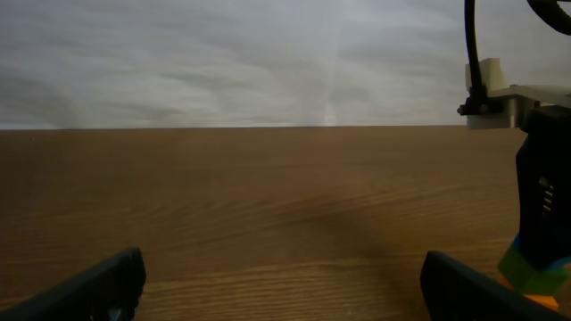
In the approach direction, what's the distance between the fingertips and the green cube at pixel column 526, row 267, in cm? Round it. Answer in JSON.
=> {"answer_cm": 9}
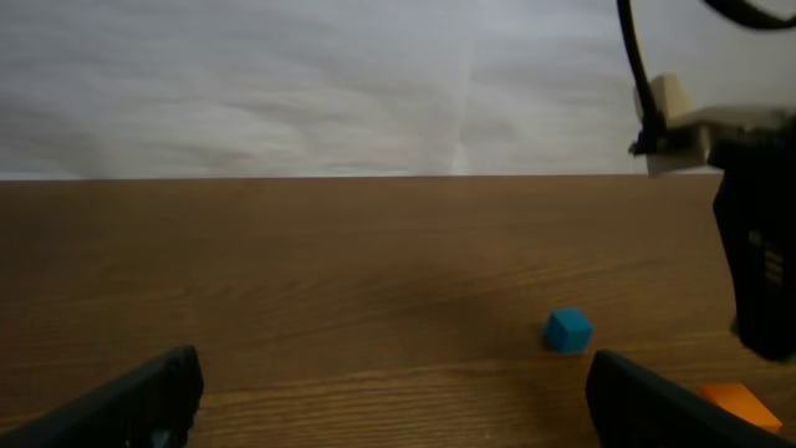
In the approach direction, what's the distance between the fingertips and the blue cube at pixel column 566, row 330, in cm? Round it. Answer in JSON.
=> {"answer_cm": 20}
